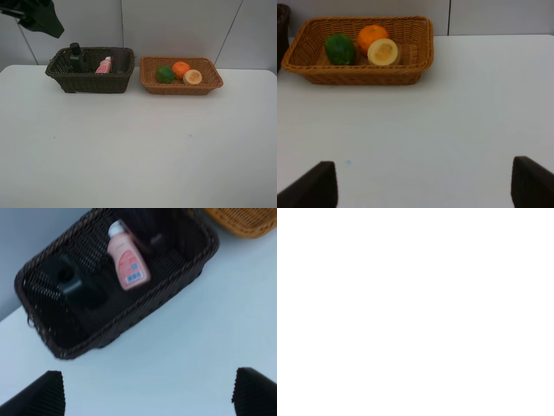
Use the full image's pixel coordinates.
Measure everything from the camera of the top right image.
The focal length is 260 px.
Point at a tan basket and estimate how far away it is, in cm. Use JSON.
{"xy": [363, 76], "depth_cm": 50.1}
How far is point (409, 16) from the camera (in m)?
0.591
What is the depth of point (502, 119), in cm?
45.9
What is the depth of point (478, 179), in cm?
38.3
